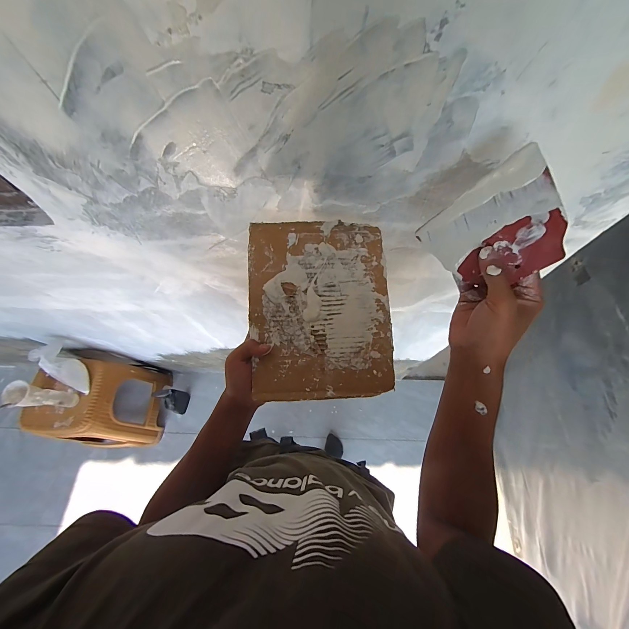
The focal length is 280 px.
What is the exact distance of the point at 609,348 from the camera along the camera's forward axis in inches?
24.49

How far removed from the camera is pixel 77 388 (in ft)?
3.491

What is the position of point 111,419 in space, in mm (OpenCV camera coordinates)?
(-777, 403, 1080)

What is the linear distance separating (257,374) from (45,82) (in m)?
0.376

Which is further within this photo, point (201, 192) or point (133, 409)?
point (133, 409)

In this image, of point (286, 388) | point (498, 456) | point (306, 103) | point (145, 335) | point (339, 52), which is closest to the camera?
point (339, 52)

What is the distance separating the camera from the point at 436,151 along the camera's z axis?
33.3 cm

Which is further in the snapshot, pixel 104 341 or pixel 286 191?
pixel 104 341

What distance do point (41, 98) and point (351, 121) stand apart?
325 millimetres

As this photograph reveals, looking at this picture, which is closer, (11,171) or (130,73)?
(130,73)

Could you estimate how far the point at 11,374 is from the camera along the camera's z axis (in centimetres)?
147.8

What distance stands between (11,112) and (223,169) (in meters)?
0.224

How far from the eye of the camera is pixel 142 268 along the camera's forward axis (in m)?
0.589

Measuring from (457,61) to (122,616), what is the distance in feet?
1.587

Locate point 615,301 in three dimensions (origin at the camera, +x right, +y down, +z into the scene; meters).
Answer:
(0.625, -0.027, 0.587)

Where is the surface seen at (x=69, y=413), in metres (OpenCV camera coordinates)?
(-0.896, 0.362, 1.032)

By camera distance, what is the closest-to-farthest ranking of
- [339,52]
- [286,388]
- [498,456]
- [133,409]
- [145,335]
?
[339,52] < [286,388] < [145,335] < [498,456] < [133,409]

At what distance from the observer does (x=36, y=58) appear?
0.262m

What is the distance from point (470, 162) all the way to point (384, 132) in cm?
11.4

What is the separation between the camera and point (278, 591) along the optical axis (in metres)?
0.193

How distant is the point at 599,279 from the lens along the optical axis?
613 millimetres

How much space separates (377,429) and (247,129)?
1.366 m

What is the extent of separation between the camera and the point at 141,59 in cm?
26.1
